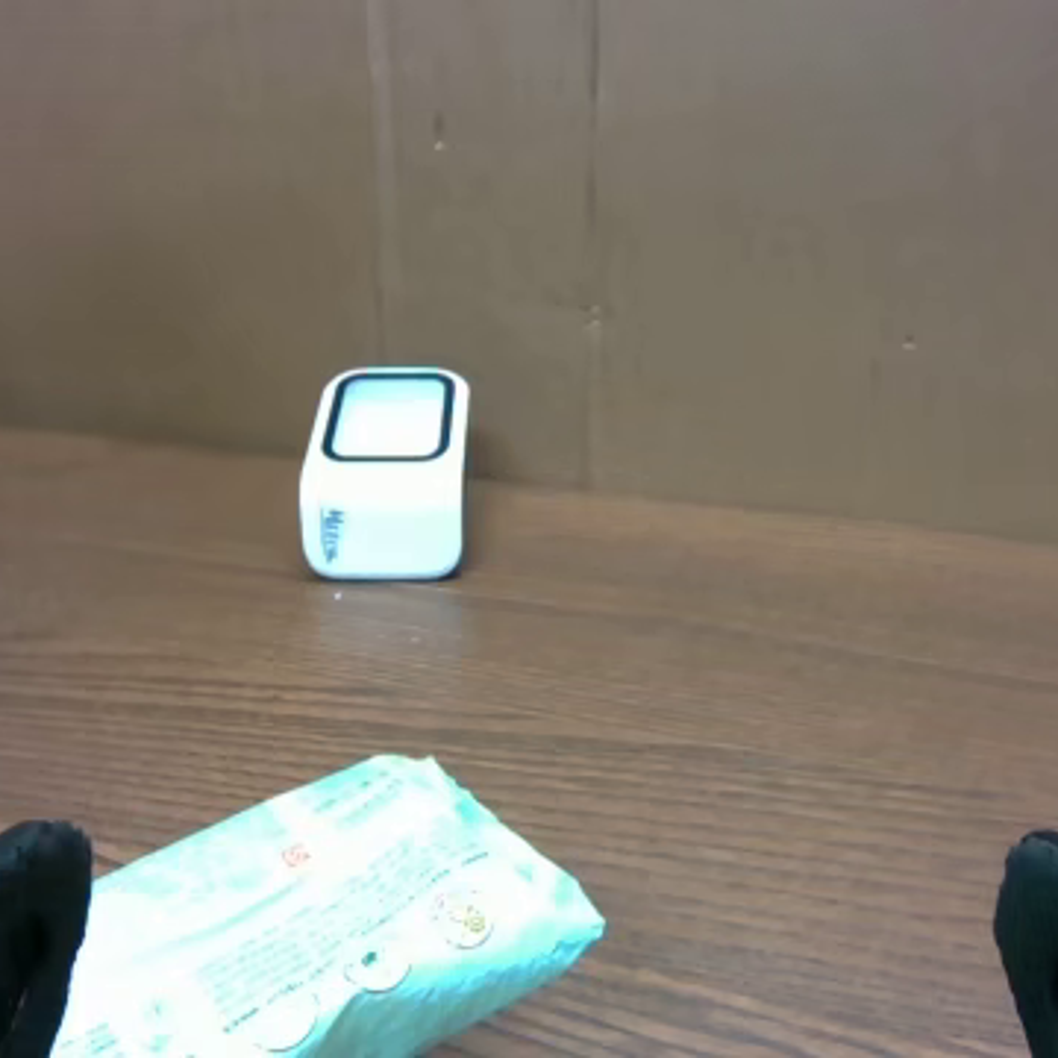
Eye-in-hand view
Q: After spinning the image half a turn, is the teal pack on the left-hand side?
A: No.
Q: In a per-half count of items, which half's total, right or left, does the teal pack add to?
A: Left.
